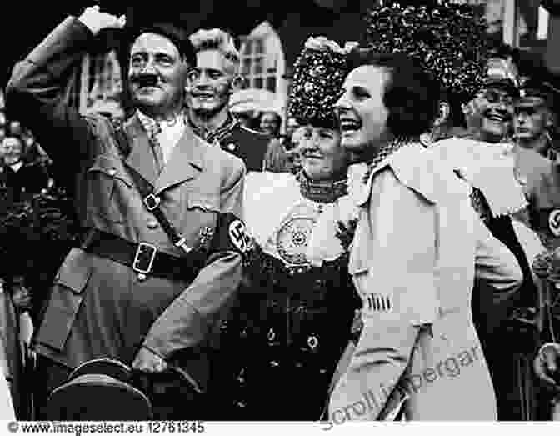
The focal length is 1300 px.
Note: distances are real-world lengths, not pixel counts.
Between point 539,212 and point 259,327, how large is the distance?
1343 mm

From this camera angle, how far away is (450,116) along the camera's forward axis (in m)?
5.65

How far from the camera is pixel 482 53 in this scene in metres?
5.62

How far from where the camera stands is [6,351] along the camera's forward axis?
597 cm

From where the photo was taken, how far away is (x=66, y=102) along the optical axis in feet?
18.8

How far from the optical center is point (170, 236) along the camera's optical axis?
577 cm

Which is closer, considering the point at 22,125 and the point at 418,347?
the point at 418,347

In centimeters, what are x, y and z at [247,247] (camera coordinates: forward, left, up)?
(587, 15, -13)

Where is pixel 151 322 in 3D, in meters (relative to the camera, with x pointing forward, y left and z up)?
(5.74, 0.57, -0.46)

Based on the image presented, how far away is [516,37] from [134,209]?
1.90 metres

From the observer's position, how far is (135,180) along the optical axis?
5824 mm

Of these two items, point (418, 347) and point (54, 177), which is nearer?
point (418, 347)

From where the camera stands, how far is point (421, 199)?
4.99m

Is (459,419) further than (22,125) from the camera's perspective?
No

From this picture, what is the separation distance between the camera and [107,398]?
5.55 meters

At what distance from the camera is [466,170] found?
5695 millimetres

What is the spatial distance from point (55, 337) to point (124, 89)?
1181mm

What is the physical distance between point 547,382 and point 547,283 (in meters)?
0.42

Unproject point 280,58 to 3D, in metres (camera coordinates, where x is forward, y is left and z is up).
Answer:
(6.11, 0.00, 0.75)

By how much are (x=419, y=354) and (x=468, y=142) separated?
4.15 ft

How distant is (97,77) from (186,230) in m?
0.85
